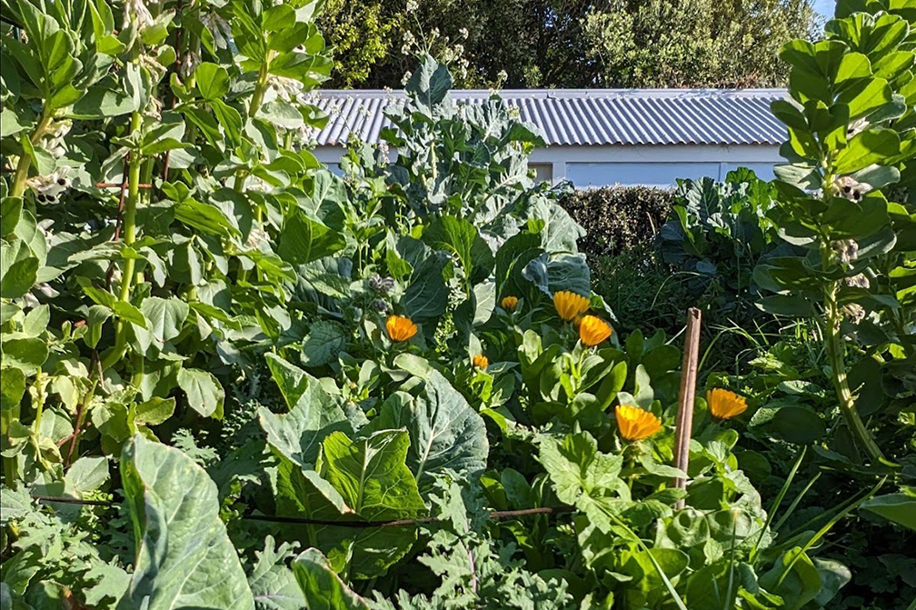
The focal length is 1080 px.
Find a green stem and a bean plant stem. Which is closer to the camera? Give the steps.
Green stem: pixel (127, 240), depth ≈ 144.5 cm
Bean plant stem: pixel (837, 339), depth ≈ 174.6 cm
Depths: 144.5 < 174.6
Closer: green stem
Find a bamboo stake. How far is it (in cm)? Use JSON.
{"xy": [687, 398], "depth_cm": 150.0}
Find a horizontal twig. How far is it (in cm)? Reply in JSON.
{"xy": [354, 525], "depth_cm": 143.1}
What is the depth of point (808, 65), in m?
1.626
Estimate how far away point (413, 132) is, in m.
2.590
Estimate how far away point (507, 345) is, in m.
1.993
